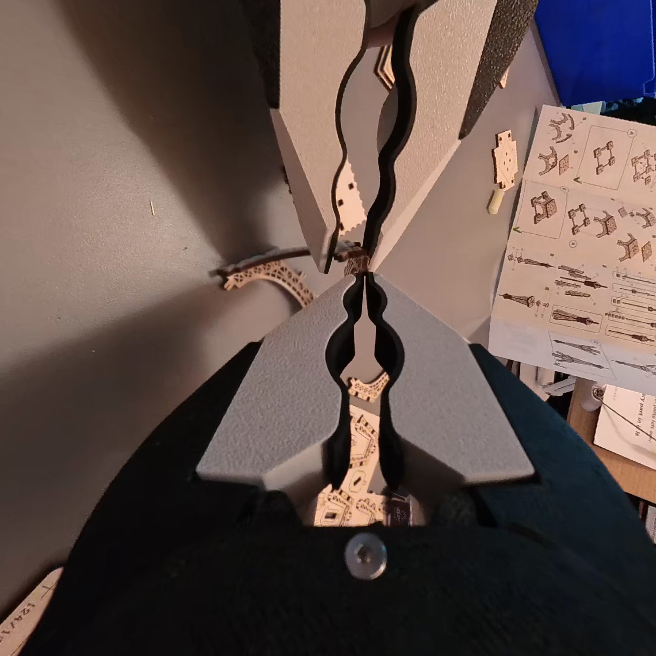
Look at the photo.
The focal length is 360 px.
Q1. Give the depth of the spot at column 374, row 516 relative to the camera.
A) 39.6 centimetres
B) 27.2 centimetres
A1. B

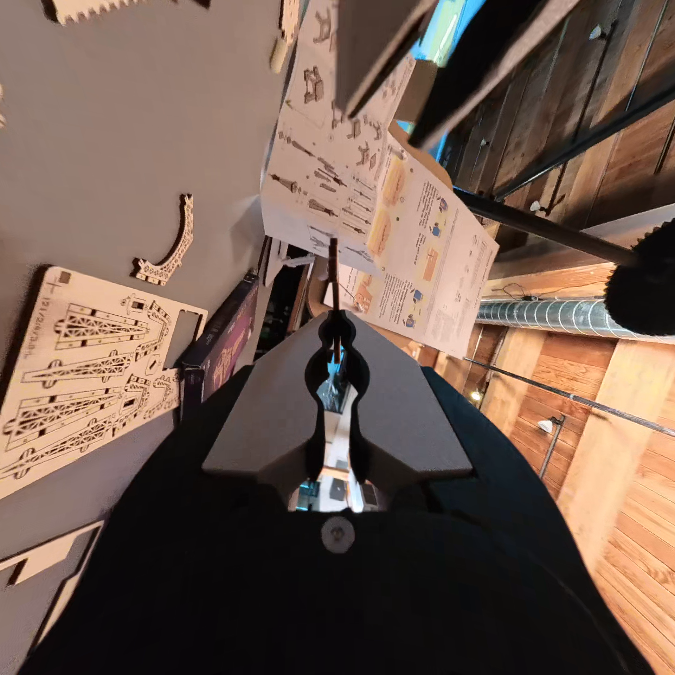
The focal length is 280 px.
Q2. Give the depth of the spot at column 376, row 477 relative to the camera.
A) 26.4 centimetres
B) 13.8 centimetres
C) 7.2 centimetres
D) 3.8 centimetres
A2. C

